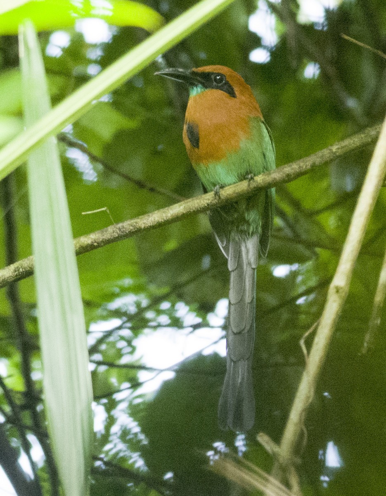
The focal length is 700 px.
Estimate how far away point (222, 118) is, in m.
0.592
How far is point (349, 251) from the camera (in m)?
0.354
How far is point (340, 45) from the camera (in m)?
0.611
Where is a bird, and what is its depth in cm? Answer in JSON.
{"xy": [237, 223], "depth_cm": 61.8}
